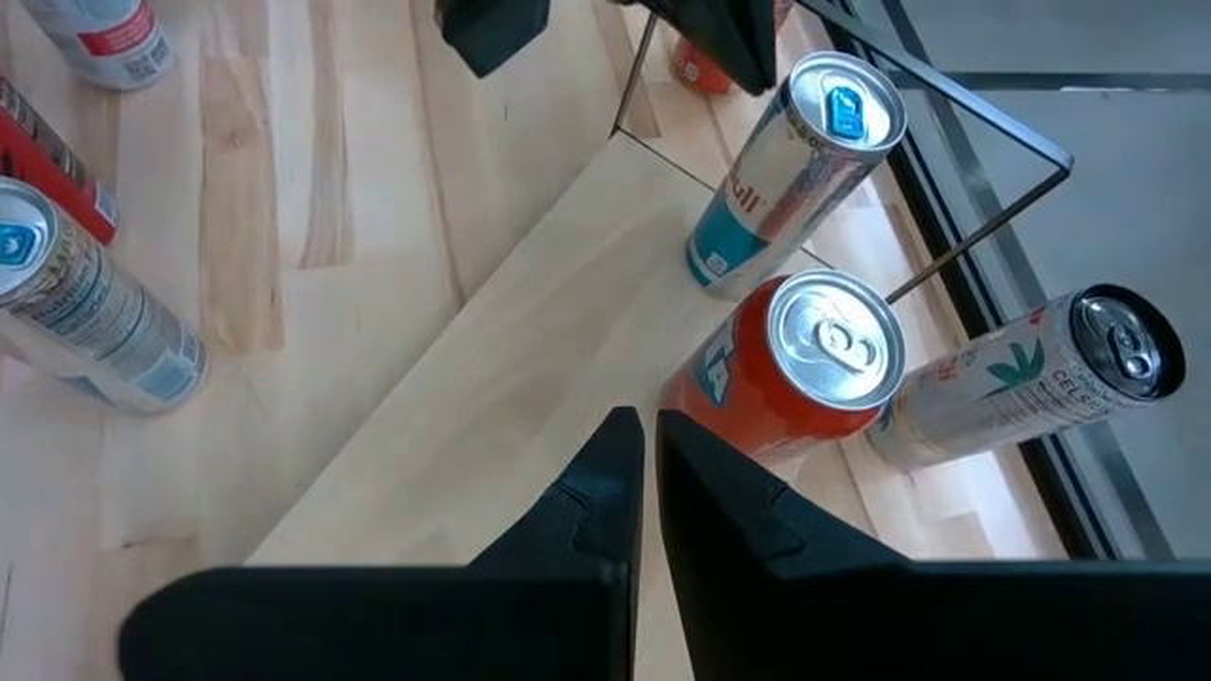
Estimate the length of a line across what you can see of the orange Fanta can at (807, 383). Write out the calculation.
Actual size ≈ 6.2 cm
Edges: (730, 314), (860, 430)
Apparent size = √((860 − 730)² + (430 − 314)²) = 174 px
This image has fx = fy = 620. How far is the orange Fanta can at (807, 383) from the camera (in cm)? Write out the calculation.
Distance from the camera = focal length × actual size ÷ apparent size = 620 × 6.2 ÷ 174 = 22.1 cm
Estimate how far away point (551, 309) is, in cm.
33.8
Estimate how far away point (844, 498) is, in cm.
37.5
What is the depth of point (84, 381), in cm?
27.1
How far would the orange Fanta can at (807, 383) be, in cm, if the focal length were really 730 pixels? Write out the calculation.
Distance from the camera = focal length × actual size ÷ apparent size = 730 × 6.2 ÷ 174 = 26.0 cm
